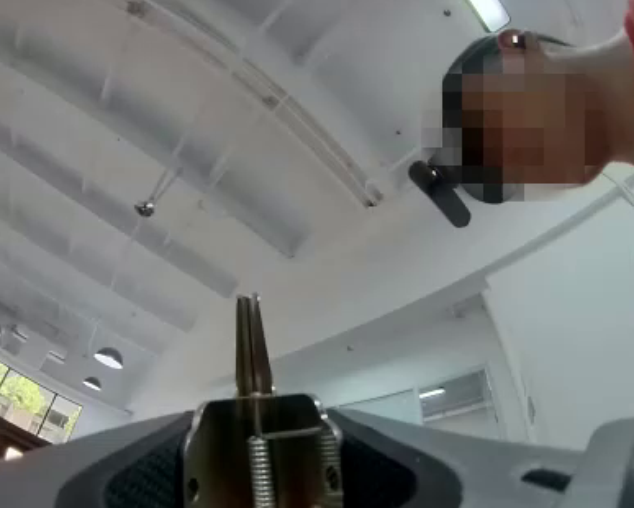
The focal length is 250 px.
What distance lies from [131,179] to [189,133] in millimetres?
1035

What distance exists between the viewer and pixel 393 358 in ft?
11.601

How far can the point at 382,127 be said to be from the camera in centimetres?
218.1

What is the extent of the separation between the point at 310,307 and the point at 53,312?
5348mm

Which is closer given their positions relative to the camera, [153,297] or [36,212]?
[36,212]

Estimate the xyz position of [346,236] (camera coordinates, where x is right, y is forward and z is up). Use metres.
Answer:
(0.310, 2.652, 0.182)

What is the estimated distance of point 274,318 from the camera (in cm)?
261.2

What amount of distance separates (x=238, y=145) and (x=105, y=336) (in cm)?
483.1

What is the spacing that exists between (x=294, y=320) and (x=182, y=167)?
6.417 ft

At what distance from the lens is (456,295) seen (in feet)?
5.252

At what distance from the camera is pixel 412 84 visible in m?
1.922

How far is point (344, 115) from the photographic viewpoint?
2100 mm

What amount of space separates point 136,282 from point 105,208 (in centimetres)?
142.0

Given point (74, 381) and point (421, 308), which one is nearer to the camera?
point (421, 308)

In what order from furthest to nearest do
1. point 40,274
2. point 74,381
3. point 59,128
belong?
point 74,381 > point 40,274 > point 59,128

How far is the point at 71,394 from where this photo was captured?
131.21 inches

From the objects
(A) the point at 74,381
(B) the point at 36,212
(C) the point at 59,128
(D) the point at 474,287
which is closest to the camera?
(D) the point at 474,287

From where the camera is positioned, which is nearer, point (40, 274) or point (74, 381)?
point (40, 274)

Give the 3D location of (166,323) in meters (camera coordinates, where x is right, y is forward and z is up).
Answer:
(-2.894, 4.059, -1.303)

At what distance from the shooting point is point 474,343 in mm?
3074

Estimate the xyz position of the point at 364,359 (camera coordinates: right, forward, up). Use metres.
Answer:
(0.802, 3.739, -1.644)

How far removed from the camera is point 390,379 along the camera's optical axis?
336.4cm

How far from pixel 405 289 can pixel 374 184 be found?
1.163 meters
